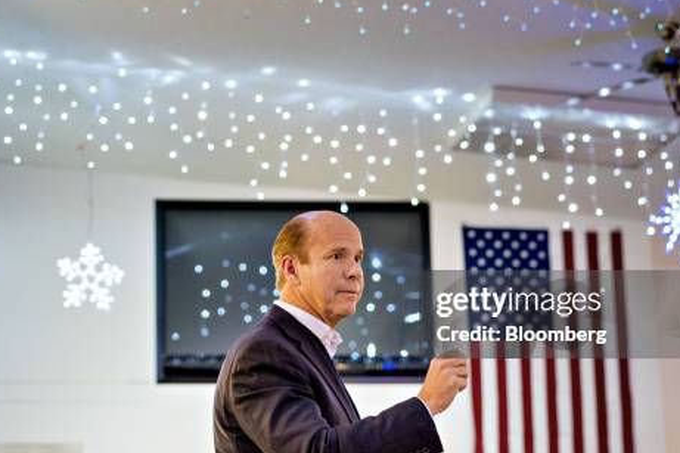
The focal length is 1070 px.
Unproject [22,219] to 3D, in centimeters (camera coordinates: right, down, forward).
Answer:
(-213, -5, 720)

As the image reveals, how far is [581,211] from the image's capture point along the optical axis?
24.3 feet

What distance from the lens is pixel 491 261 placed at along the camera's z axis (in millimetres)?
7388

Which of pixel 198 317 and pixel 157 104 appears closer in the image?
pixel 157 104

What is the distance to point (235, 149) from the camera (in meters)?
6.37

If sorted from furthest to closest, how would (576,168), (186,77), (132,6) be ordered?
(576,168) → (186,77) → (132,6)

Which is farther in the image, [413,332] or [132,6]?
[413,332]

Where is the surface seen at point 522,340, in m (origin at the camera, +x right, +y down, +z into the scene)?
(0.43, 0.27, 2.51)

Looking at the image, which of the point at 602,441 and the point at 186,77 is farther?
the point at 602,441

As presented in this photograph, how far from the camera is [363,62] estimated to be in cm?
492

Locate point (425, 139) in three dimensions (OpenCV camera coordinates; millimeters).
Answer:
(479, -488, 5996)

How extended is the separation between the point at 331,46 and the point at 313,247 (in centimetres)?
290

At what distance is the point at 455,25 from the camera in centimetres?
444

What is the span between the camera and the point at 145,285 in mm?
7249

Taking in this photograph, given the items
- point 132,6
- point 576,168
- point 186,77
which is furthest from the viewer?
point 576,168

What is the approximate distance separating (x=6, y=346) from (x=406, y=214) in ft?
9.28

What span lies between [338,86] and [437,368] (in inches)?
138

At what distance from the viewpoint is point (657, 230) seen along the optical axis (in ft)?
23.6

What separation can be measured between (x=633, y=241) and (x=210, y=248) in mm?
2959

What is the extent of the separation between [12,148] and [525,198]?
3327mm

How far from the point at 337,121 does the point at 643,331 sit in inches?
128

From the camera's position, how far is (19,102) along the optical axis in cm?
559

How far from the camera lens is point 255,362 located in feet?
6.08
